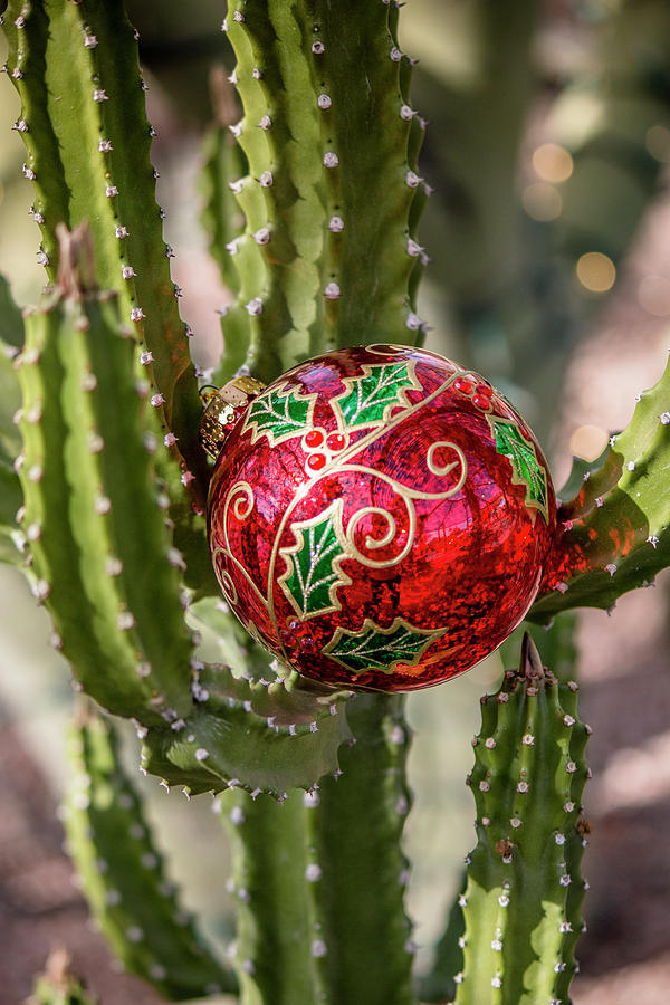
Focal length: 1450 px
1. need width of the red christmas ornament at column 376, row 516
Answer in centimeters.
I'd estimate 8.3cm.
2. What's the depth of the red christmas ornament at column 376, row 516 in this frame? Answer in centimeters.
31.4cm from the camera.
3. What's the distance to the gold metal ornament cap from the camera position? Answer in centimeters.
It's about 36.0cm away.
